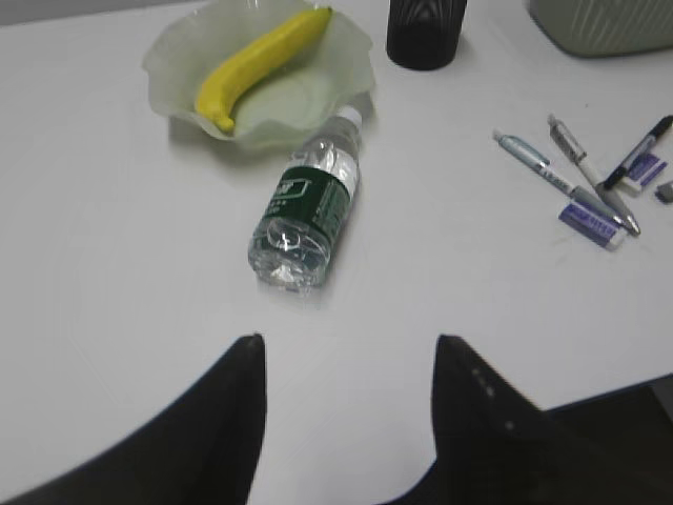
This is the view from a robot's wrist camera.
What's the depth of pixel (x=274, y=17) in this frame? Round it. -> Roughly 54 centimeters from the viewpoint.
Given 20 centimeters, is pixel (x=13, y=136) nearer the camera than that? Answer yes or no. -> No.
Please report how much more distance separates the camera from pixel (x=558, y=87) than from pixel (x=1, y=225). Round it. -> About 11 centimeters.
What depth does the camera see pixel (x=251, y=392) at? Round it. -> Estimated at 10 centimeters.
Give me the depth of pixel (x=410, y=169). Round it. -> About 47 centimeters from the camera.
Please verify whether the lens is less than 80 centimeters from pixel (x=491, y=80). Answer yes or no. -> Yes.
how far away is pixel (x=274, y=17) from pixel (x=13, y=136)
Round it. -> The distance is about 28 centimeters.
